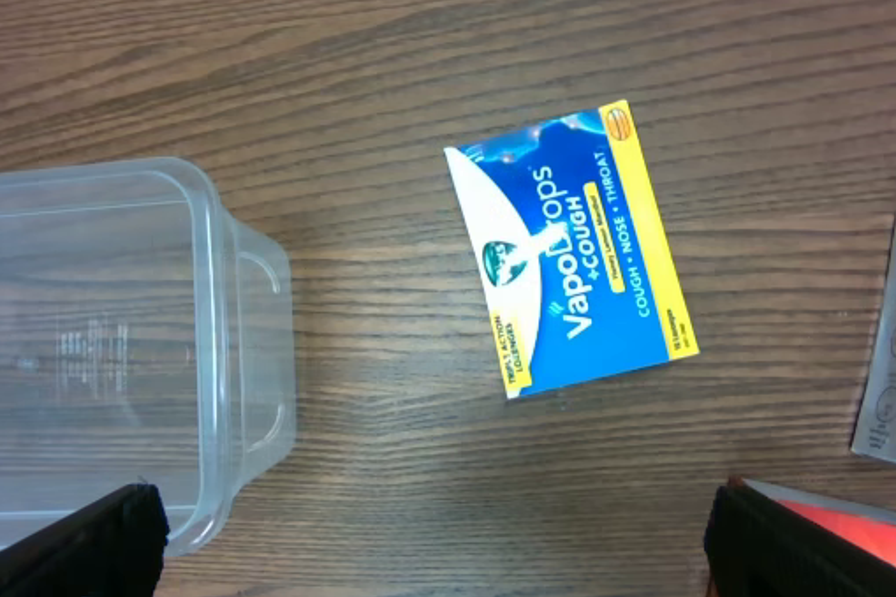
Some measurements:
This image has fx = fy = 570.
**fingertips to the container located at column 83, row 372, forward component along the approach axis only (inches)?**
7

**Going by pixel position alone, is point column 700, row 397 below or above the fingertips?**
above

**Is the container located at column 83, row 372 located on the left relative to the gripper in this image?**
yes

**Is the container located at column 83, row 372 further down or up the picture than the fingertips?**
up

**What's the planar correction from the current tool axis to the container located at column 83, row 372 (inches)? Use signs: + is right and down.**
-7, 3

